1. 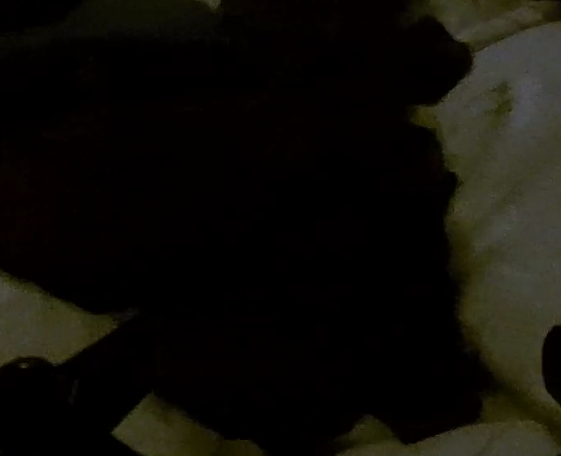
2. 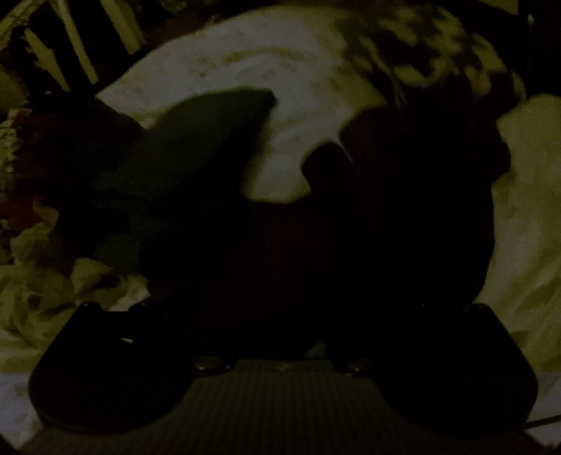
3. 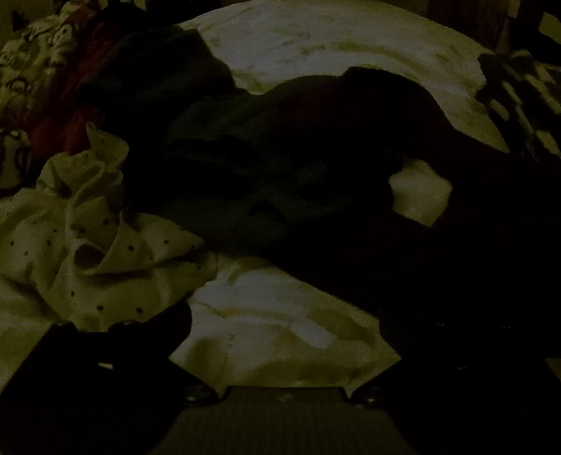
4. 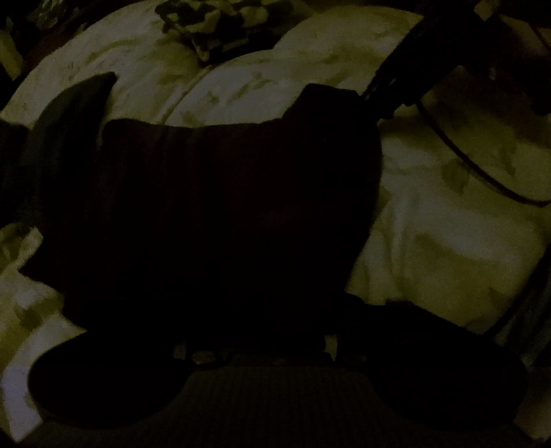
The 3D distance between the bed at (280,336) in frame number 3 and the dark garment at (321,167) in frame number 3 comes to 15.6 cm.
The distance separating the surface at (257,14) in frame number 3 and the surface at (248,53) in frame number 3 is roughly 26.5 cm.
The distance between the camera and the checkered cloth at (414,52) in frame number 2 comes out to 21.4 cm.
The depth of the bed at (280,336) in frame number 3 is 18.8 cm.
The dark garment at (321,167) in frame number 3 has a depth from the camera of 27.2 cm.
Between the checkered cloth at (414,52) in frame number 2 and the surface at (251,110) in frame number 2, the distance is 20.7 cm.
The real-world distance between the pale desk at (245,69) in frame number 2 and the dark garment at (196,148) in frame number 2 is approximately 28.3 cm.
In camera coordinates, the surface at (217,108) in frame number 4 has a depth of 29.6 cm.
